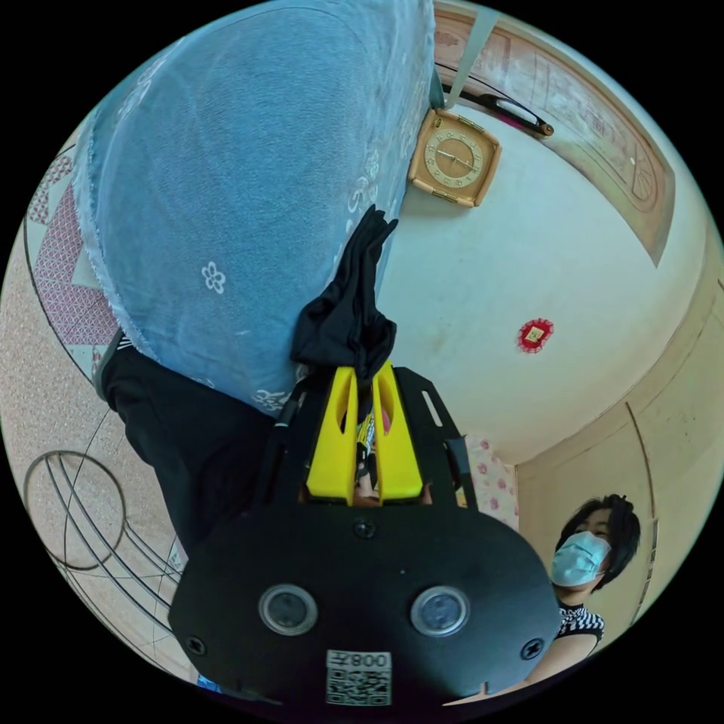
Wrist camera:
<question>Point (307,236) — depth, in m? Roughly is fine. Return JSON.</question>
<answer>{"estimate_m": 0.17}</answer>
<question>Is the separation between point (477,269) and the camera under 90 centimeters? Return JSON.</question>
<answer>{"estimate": false}</answer>
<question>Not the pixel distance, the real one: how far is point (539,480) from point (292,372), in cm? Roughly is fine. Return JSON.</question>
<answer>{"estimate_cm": 474}</answer>
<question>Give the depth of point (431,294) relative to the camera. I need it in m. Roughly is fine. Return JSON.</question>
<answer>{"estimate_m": 1.60}</answer>
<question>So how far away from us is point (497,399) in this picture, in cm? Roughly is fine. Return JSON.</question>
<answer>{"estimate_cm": 231}</answer>
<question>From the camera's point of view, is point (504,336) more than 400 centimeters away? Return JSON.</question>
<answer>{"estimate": false}</answer>
